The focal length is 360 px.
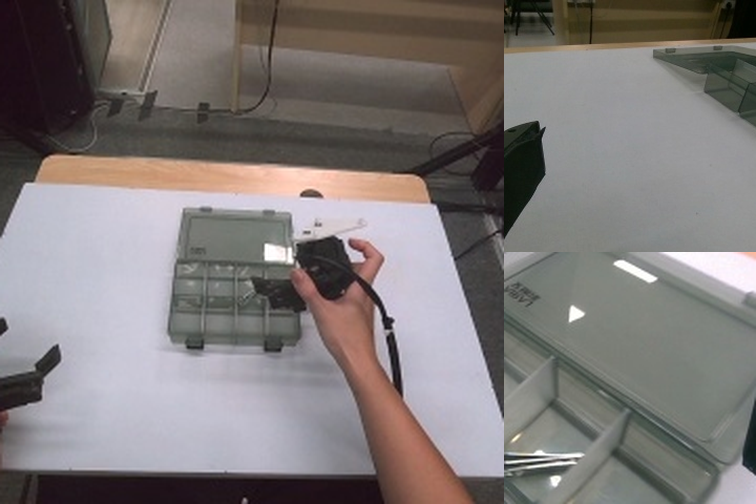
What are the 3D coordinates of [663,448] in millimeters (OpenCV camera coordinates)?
(18, 40, 214)

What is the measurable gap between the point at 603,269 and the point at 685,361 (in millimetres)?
99

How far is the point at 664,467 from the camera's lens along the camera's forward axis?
0.680 ft

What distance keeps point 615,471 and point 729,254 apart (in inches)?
8.00

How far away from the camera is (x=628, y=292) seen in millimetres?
276

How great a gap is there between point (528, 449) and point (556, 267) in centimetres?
15.3

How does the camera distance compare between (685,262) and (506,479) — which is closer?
(506,479)

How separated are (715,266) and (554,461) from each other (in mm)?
197

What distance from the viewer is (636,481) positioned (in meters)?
0.201

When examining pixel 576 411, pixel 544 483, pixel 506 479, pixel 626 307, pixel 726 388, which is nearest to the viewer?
pixel 506 479

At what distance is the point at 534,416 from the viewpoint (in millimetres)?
209

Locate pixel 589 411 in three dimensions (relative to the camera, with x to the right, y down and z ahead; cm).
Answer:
(-2.4, 2.0, 22.0)

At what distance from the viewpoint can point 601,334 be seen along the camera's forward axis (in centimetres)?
25.3

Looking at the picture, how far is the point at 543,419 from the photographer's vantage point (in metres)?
0.212

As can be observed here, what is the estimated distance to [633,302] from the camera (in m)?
0.272

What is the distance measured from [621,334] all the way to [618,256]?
7.8 centimetres

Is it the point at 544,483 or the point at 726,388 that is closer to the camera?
the point at 544,483

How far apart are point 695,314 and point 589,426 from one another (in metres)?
0.113

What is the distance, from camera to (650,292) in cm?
27.8

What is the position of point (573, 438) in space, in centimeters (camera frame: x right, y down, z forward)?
(-3.3, 3.5, 20.9)

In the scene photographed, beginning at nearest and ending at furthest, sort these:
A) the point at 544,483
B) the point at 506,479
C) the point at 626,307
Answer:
the point at 506,479 → the point at 544,483 → the point at 626,307

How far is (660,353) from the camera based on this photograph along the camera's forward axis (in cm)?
25.0

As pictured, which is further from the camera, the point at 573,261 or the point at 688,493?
the point at 573,261
